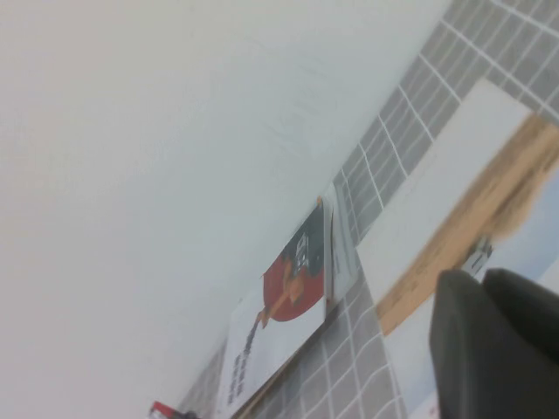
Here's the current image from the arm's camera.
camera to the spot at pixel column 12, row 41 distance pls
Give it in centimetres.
71.0 cm.

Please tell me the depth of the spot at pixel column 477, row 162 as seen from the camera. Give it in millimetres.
444 mm.

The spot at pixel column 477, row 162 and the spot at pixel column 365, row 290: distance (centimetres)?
19.2 cm.

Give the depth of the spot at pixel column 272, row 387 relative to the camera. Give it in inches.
27.4 in.

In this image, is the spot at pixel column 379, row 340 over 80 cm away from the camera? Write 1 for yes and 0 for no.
0

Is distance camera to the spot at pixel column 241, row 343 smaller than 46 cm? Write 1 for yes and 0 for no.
0

